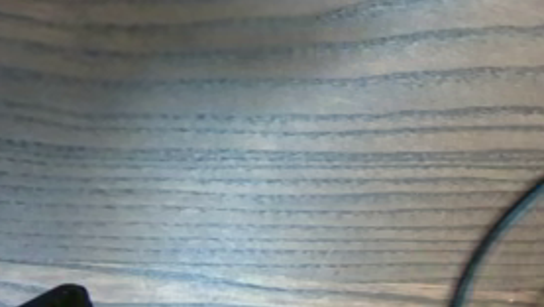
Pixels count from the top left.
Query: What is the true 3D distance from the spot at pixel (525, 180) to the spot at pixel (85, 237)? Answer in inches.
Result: 5.9 in
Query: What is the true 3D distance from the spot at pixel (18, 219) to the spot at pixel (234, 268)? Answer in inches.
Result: 2.6 in
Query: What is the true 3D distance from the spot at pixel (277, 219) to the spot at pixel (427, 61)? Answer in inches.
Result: 2.8 in
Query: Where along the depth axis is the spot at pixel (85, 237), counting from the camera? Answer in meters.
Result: 0.208 m
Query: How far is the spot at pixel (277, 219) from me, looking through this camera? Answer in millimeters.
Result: 216 mm
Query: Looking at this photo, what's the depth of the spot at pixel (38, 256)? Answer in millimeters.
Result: 209 mm
